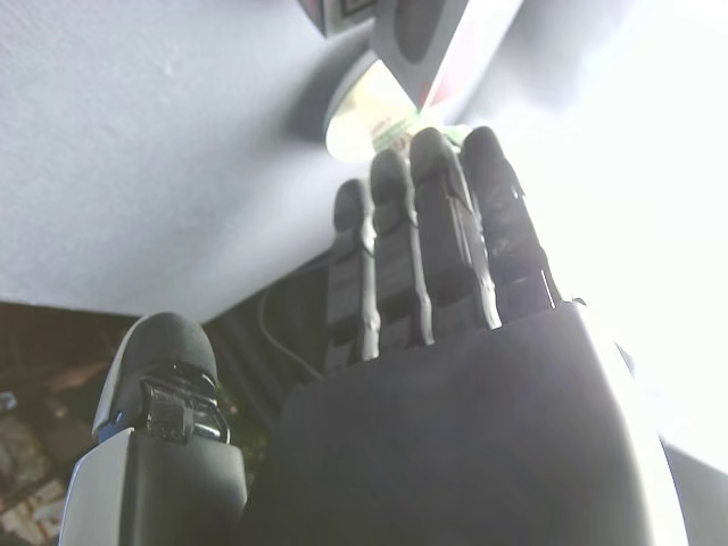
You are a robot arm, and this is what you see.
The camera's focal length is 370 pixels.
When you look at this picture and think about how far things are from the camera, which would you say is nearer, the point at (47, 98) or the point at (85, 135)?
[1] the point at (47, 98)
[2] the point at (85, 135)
[1]
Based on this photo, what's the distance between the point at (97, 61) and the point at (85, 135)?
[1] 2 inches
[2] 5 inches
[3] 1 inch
[1]
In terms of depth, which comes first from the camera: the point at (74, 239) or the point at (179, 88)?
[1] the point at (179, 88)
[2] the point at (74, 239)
[1]
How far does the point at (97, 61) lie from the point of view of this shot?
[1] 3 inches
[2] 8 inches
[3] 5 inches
[2]
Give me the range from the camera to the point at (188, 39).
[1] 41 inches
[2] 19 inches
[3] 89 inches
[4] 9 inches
[4]
